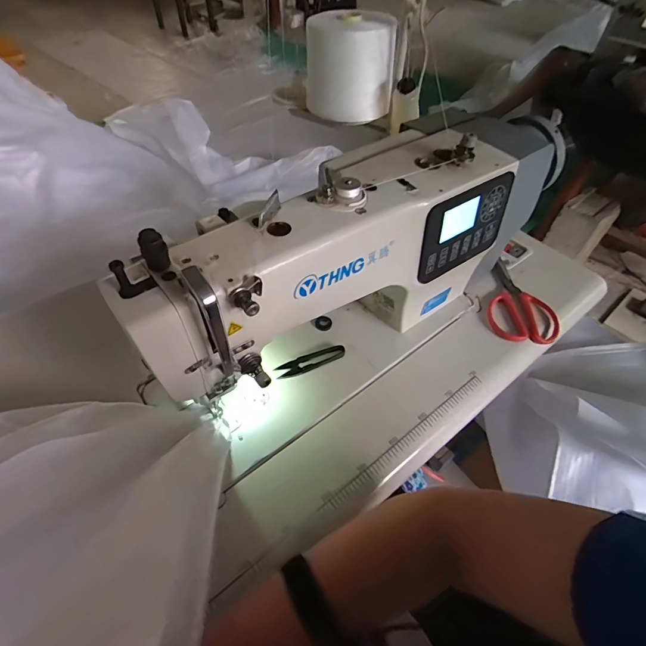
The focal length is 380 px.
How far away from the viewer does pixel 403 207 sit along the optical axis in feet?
1.27

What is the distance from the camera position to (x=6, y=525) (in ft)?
1.04

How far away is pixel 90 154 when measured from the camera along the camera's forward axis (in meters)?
0.78

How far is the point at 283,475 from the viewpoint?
0.43 metres

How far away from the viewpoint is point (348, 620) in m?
0.28

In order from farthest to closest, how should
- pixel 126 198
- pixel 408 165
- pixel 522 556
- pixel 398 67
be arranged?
pixel 126 198 > pixel 398 67 > pixel 408 165 > pixel 522 556

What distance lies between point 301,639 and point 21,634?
0.21 metres

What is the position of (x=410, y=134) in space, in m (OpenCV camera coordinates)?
(0.119, -0.255, 0.519)

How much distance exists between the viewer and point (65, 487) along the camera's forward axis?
1.178ft

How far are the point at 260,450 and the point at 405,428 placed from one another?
178 millimetres

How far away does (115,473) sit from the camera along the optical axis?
38.8 centimetres

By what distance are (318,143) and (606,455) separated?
1.98 metres

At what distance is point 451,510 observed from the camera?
0.990 feet

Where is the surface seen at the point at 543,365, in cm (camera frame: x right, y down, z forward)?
(45.8, 8.8, 79.7)

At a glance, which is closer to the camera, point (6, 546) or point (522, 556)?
point (522, 556)

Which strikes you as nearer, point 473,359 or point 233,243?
point 233,243

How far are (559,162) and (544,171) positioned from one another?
25 millimetres

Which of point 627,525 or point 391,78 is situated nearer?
point 627,525

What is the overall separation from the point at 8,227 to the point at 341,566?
796mm

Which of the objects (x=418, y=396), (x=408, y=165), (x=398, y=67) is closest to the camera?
(x=408, y=165)

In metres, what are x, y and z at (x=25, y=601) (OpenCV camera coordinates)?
(-0.231, 0.215, 0.297)

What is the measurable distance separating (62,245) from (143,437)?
415mm

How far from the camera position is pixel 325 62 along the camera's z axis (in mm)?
727
